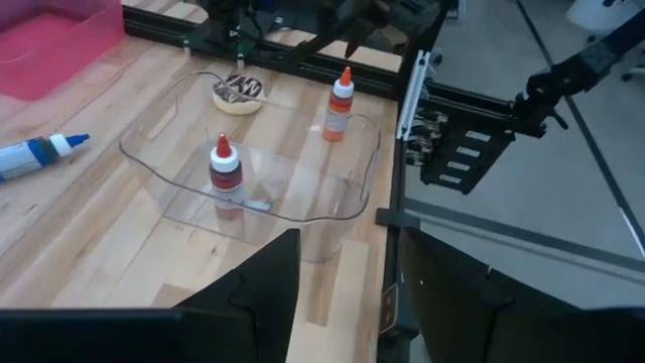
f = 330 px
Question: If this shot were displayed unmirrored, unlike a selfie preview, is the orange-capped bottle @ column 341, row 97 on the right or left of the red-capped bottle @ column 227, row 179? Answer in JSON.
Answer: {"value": "right"}

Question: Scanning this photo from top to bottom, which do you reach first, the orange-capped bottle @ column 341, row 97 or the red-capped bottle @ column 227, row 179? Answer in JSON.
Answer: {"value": "the orange-capped bottle"}

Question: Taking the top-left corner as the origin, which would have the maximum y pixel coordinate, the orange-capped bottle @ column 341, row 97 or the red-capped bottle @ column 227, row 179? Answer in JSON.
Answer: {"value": "the red-capped bottle"}

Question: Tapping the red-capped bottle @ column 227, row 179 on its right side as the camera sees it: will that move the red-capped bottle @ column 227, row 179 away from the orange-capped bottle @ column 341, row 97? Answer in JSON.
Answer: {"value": "yes"}

